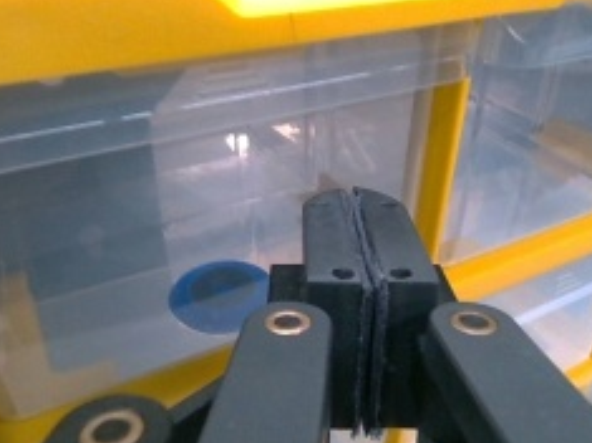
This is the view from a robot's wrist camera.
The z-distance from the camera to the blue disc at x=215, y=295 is 118 millimetres.
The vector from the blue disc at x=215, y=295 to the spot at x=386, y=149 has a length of 54 millimetres.
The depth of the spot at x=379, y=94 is 110 millimetres.
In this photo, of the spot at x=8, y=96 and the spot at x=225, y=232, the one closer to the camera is the spot at x=8, y=96.
